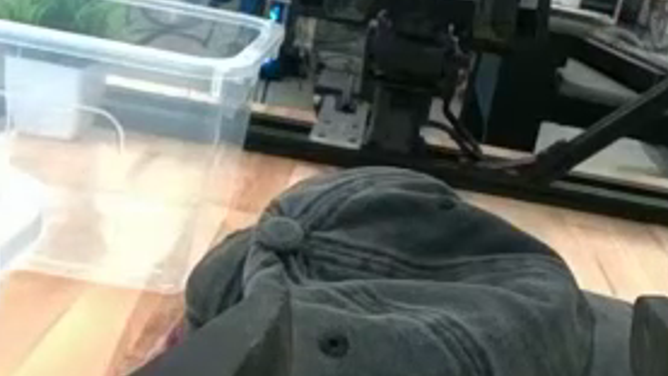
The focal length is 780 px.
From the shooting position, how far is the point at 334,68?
0.695 metres

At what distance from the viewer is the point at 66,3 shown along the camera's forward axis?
0.507 m

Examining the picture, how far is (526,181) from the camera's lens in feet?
2.243

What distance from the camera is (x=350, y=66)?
0.681m

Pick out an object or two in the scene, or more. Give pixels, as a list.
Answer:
- grey cap (432,341)
